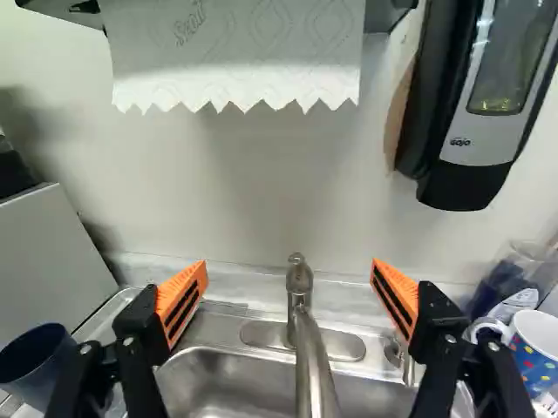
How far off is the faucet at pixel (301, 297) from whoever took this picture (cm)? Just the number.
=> 34.8
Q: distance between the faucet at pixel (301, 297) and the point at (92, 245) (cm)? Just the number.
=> 48.3
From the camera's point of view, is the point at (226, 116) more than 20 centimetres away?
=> yes
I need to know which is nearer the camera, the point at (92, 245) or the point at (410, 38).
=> point at (410, 38)
